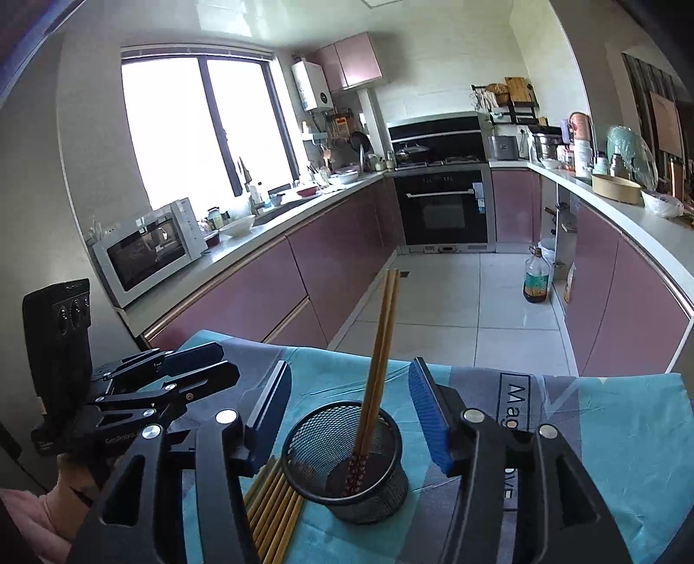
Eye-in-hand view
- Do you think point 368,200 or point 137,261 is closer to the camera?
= point 137,261
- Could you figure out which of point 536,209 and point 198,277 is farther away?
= point 536,209
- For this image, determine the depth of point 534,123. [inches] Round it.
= 58
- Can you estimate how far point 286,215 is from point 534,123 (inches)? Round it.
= 87
